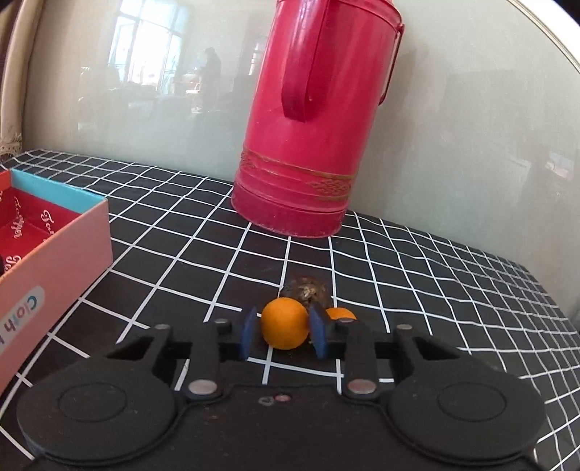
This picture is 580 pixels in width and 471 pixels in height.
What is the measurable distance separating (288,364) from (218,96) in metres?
0.37

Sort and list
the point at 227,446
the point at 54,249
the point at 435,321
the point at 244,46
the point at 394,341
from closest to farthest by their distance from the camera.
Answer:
1. the point at 227,446
2. the point at 394,341
3. the point at 54,249
4. the point at 435,321
5. the point at 244,46

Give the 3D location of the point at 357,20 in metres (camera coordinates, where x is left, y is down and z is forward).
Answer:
(-0.067, -0.207, 0.176)

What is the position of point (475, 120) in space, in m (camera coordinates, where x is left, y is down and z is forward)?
(-0.318, -0.208, 0.326)

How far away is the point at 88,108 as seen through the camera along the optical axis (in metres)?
0.35

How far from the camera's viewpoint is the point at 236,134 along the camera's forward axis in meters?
0.38

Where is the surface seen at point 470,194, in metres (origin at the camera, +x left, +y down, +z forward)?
(-0.329, -0.091, 0.387)

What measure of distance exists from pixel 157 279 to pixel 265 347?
0.314 ft

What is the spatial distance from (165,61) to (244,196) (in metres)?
0.28

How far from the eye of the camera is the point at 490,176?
1.202 feet

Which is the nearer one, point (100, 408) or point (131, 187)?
point (100, 408)

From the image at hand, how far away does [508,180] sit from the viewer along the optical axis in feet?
1.19

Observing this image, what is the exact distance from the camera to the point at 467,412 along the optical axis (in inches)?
1.57

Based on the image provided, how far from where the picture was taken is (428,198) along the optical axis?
0.40 metres

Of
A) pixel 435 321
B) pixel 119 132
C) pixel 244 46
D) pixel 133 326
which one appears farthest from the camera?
pixel 119 132

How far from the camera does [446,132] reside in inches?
13.61

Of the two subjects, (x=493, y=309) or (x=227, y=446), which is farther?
(x=493, y=309)

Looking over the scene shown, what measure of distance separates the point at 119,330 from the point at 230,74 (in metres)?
0.36

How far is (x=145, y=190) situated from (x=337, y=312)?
0.28m

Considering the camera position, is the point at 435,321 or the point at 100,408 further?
the point at 435,321

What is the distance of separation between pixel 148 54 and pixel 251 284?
40.8cm

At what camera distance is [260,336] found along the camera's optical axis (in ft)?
0.55

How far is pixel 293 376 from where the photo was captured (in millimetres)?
147
